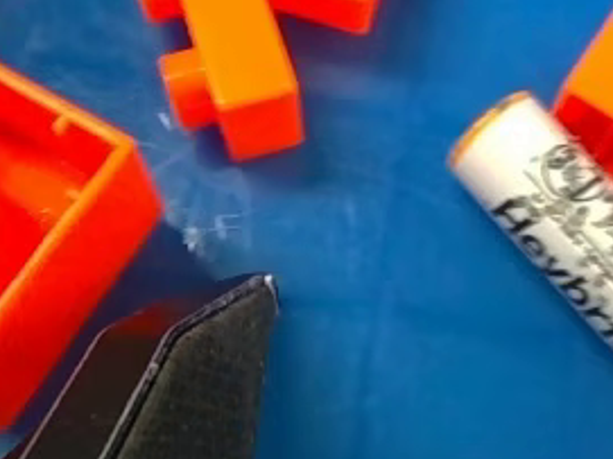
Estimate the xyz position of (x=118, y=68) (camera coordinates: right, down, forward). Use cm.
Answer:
(-2.5, -2.2, 12.7)

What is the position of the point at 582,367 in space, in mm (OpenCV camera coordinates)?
(36, 18, 112)

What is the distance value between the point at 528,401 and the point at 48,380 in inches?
2.30

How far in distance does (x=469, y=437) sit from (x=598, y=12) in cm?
6.6

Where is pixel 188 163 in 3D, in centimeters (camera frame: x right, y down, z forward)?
(-1.5, -0.9, 12.3)

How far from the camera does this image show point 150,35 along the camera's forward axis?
12.9 centimetres

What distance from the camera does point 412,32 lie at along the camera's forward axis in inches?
5.07

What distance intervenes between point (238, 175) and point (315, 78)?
0.018 meters

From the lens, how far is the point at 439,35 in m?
0.129

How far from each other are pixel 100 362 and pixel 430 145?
61 mm

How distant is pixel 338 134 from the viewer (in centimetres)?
12.4

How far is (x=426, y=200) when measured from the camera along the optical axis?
121 millimetres

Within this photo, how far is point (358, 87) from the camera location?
0.414 feet

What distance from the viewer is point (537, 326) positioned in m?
0.115

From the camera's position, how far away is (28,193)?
4.39 inches

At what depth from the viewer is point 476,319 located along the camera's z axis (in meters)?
0.115

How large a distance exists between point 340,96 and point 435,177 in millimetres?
18

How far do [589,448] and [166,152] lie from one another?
0.221ft
